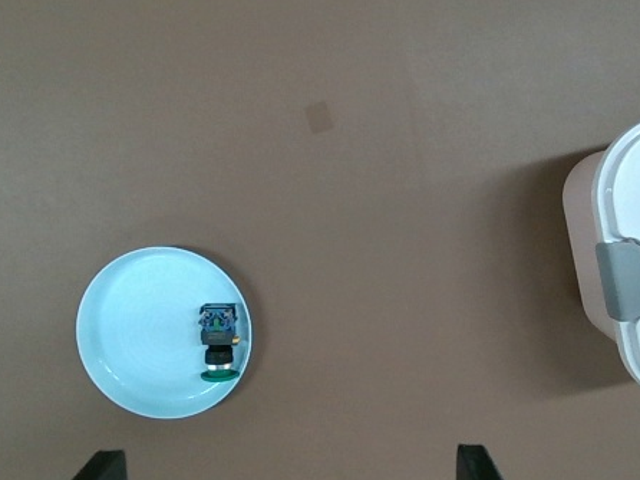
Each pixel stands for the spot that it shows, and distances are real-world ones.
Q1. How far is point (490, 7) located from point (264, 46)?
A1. Roughly 23.2 cm

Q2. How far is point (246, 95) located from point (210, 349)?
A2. Roughly 26.4 cm

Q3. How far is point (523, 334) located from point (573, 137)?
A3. Roughly 21.3 cm

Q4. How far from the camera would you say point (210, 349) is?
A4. Roughly 57.4 cm

